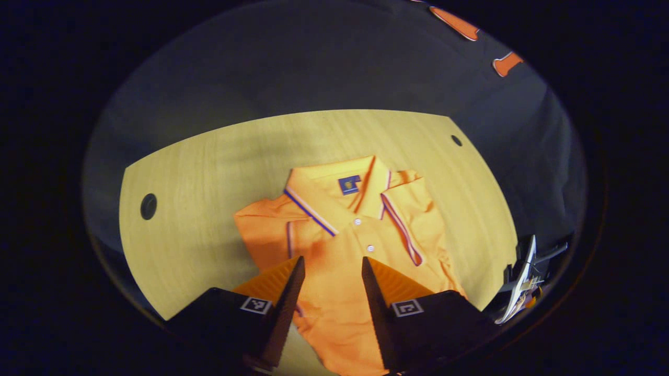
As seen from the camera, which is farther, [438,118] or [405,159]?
[438,118]

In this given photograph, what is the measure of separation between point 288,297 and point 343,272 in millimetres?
143

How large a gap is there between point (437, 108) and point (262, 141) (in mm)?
530

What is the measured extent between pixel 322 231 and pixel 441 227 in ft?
0.72

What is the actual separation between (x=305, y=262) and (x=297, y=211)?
8.7 cm

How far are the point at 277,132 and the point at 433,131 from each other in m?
0.43

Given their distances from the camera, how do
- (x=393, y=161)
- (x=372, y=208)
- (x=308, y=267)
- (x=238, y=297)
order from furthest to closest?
(x=393, y=161)
(x=372, y=208)
(x=308, y=267)
(x=238, y=297)

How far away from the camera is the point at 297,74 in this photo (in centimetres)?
22.8

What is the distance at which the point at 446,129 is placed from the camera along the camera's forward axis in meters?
0.43

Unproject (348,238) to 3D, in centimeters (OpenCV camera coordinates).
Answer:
(2.0, 8.0, 23.6)

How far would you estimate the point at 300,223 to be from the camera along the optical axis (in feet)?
0.77

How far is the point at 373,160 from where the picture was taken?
0.31 meters

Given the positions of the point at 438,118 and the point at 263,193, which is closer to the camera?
the point at 263,193

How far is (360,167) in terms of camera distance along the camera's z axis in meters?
0.30

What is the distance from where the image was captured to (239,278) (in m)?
0.18

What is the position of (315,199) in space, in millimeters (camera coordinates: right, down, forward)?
(-30, 15, 252)

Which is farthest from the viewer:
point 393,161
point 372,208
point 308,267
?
point 393,161

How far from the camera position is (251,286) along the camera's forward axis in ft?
0.28

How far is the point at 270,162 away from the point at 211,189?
120 mm

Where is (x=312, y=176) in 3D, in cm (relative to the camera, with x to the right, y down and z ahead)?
(-3.6, -2.7, 27.1)

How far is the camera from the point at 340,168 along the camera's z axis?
11.56 inches

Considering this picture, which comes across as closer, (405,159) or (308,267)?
(308,267)

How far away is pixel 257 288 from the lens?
0.285ft
